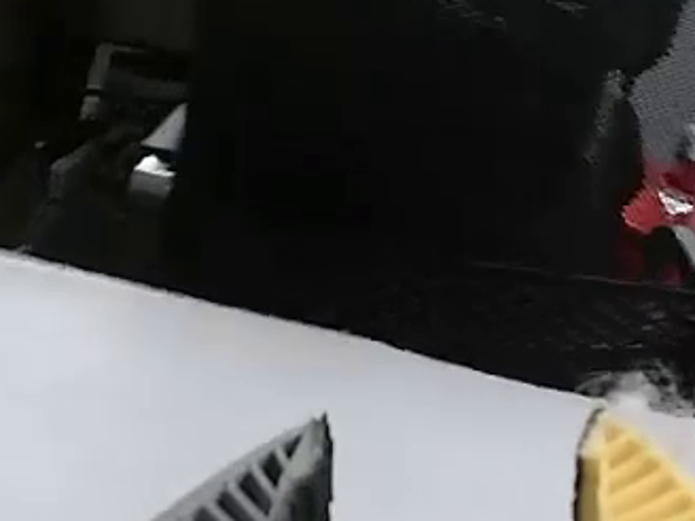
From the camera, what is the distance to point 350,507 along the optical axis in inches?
16.20

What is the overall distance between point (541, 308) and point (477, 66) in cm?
20.0

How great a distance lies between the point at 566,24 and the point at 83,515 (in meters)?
0.370

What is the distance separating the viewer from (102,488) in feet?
1.272

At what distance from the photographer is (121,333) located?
0.454 metres

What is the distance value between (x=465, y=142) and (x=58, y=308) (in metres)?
0.280

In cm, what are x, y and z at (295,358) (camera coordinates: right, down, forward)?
(-2.5, 4.8, 47.0)

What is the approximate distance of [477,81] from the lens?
58.1 centimetres

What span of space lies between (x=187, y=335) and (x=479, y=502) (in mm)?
157

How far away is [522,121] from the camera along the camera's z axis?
59.7cm

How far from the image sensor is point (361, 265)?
68.7 centimetres

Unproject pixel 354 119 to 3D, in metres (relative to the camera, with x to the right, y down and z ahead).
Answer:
(0.005, -0.090, 0.609)

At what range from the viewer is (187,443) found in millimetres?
416

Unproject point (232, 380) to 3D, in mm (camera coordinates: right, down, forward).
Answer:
(-53, 55, 451)

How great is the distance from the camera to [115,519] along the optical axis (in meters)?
0.377

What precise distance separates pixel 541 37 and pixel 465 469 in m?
0.261

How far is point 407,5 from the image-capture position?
1.812ft
